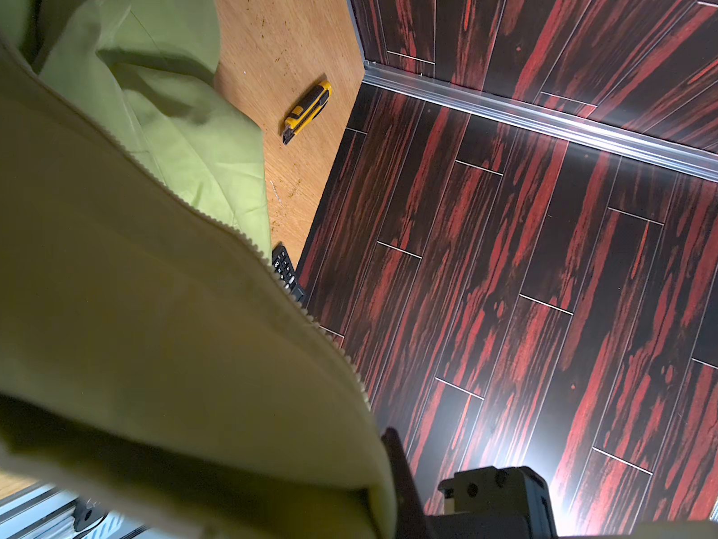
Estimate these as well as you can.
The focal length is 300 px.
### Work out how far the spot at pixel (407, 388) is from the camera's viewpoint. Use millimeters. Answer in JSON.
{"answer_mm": 672}

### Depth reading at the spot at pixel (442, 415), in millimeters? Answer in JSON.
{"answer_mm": 651}

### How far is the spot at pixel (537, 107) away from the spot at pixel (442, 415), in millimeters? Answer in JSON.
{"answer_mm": 658}

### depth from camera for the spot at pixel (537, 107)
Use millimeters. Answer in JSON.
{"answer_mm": 637}

